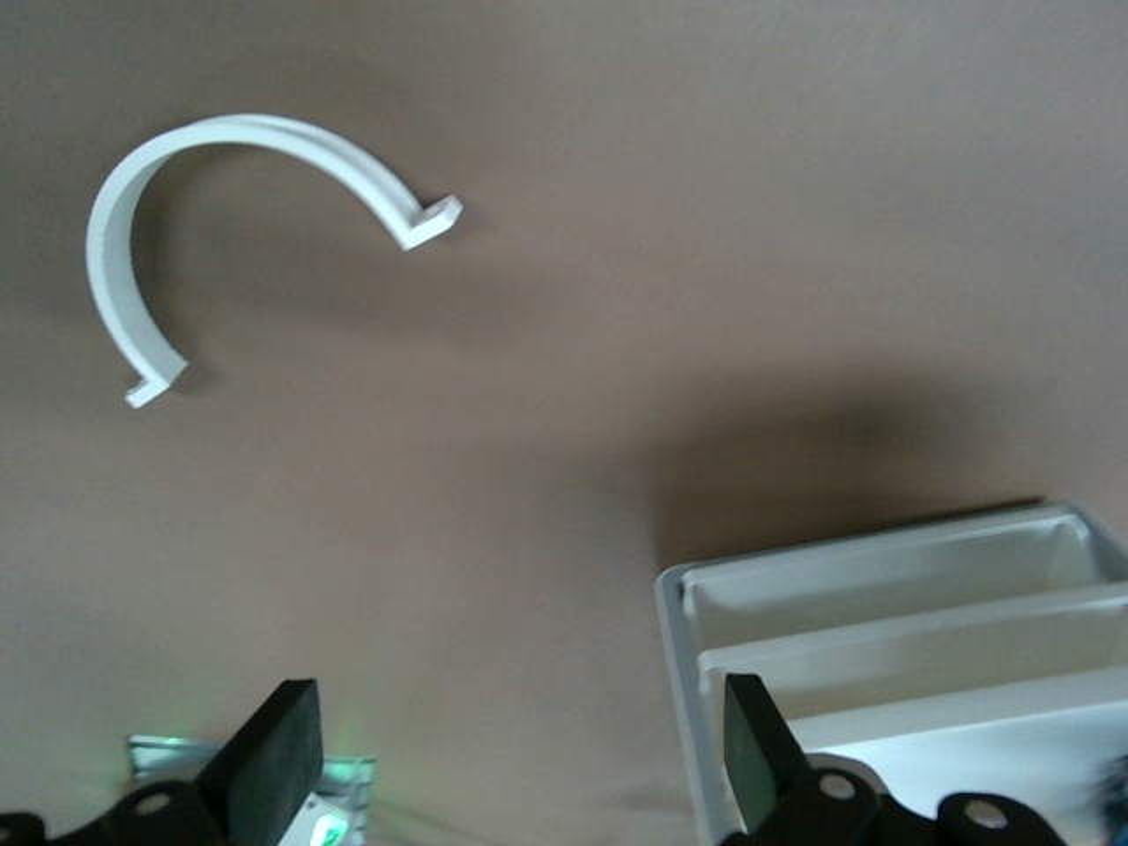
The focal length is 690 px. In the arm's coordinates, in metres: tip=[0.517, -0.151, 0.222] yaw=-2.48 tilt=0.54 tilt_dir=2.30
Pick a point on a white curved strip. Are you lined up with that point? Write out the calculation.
White curved strip: at (413, 224)
Going straight down, the gripper lands at: (528, 292)
Error right in the picture ~ -0.050 m
Error up in the picture ~ 0.043 m
Picture right, in the arm's axes = (cos(yaw), sin(yaw)) = (cos(-2.48), sin(-2.48)) = (-0.789, -0.614)
Picture up, in the arm's axes = (-sin(yaw), cos(yaw)) = (0.614, -0.789)
Move = error right * picture right + error up * picture up = -0.050 * (-0.789, -0.614) + 0.043 * (0.614, -0.789) = (0.066, -0.003) m
Goal = tip + move = (0.517, -0.151) + (0.066, -0.003) = (0.583, -0.154) m
Distance to move = sqrt(0.066**2 + (-0.003)**2) = 0.066 m
Lined up (within 0.02 m)? 0.066 >= 0.02, so no
